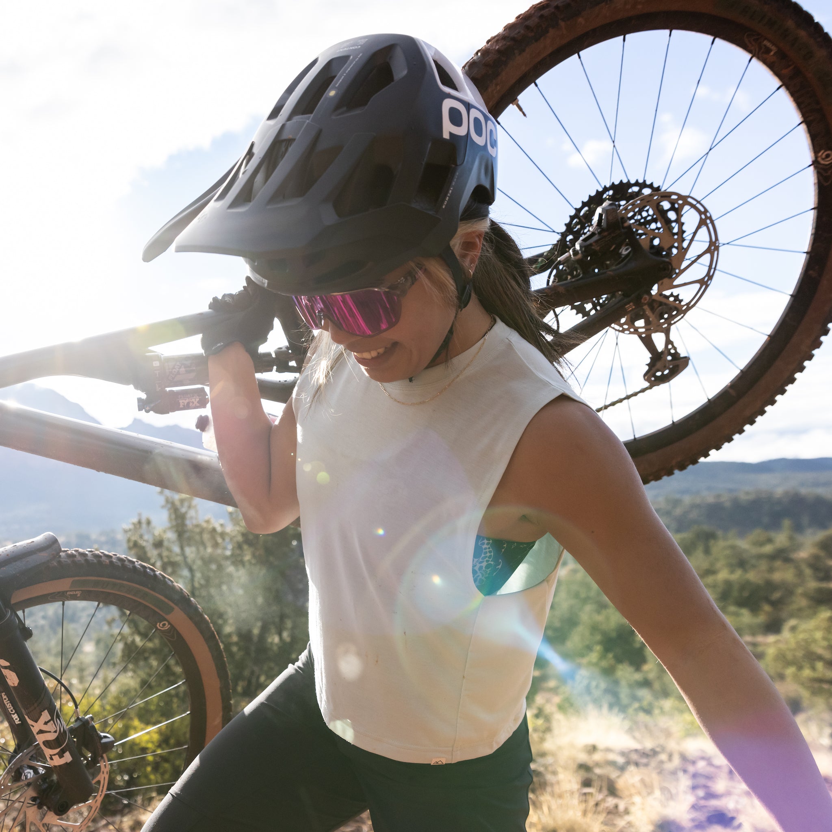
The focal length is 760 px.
how wide would u say the black cycling glove near [242, 319] is
(in inches) Number only.
=> 2.9
How wide is the black mountain bike helmet near [352, 174], so I know how far to open the claw, in inches? Number only.
=> 9.8
Find the real distance, not the image one, between the black cycling glove near [242, 319] and the black mountain bike helmet near [352, 174]. (in inches) Number only.
=> 11.3
Which of these is closer to the viewer: the black cycling glove near [242, 319] or the black mountain bike helmet near [352, 174]?
=> black mountain bike helmet
